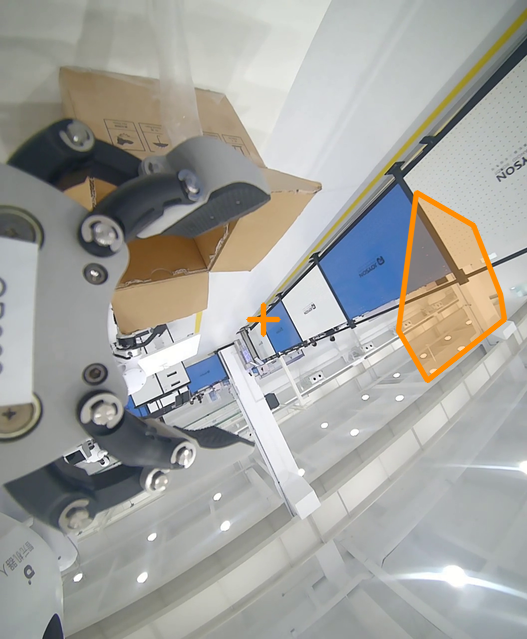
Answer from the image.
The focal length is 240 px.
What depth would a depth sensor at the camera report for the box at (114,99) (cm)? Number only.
27
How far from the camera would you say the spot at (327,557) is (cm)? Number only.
470
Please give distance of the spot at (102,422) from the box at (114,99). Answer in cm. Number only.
40
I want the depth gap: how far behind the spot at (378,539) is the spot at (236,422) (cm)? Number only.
289
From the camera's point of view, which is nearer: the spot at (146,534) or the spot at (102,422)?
spot at (102,422)
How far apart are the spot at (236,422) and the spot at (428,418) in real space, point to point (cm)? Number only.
536
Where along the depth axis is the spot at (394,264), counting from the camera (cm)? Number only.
236
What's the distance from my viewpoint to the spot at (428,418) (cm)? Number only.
594
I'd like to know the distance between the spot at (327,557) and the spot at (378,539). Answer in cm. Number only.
113
